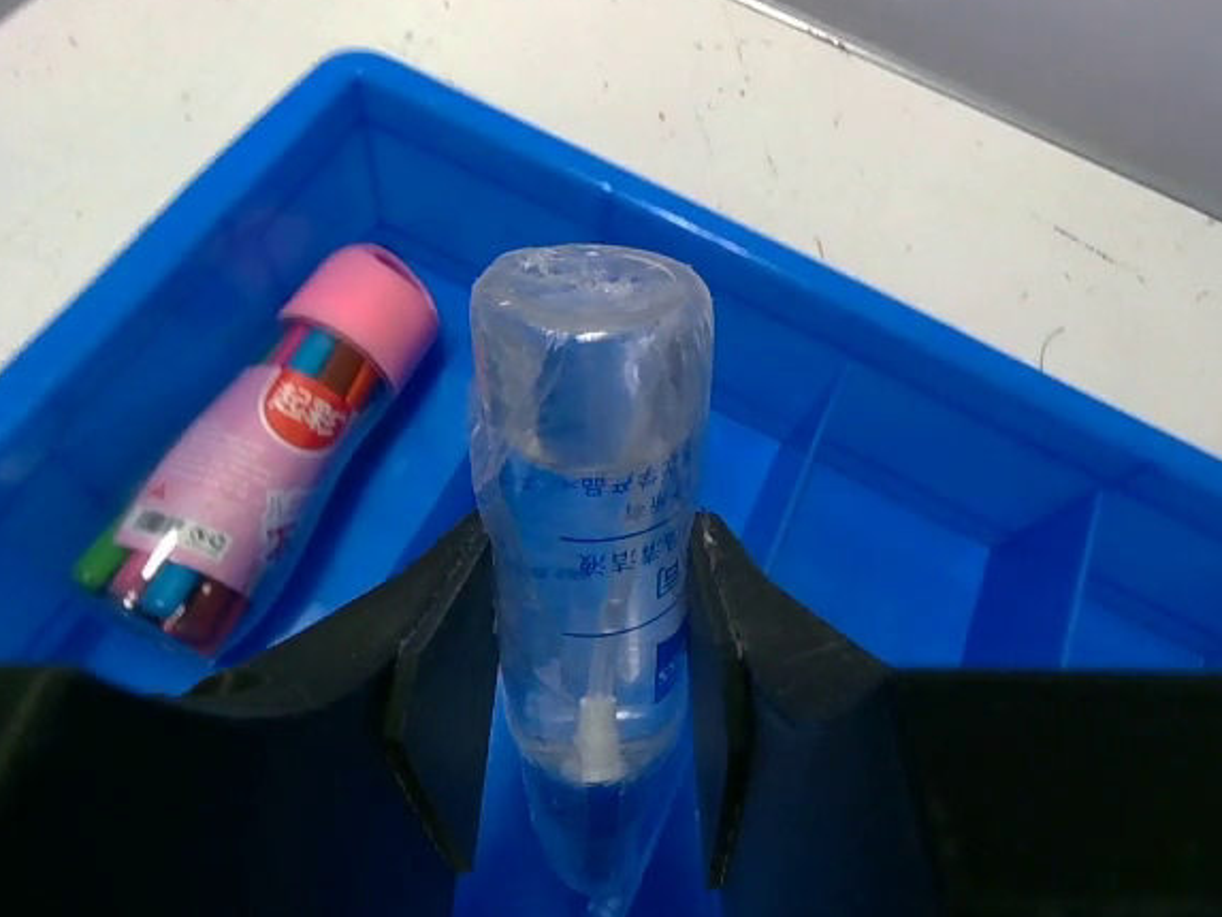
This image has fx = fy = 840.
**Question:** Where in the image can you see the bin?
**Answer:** <941, 557>

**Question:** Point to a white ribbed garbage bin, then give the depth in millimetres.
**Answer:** can't see any white ribbed garbage bin

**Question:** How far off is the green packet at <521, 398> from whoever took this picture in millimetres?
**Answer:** no green packet in view

